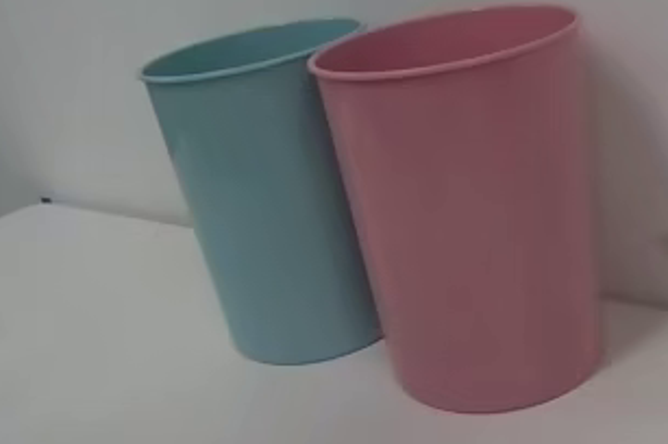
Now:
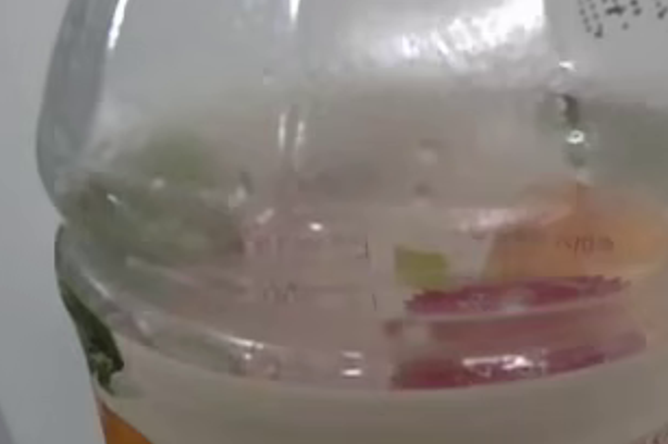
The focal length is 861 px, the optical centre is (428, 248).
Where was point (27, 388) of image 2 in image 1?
out of view
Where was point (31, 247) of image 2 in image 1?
out of view
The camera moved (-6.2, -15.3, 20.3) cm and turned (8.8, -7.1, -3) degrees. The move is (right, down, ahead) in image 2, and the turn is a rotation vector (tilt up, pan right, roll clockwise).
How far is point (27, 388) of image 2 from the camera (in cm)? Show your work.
In image 1: out of view, so can't triangulate
Depth ≈ 126.6 cm
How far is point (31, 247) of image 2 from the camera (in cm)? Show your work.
In image 1: out of view, so can't triangulate
Depth ≈ 107.5 cm
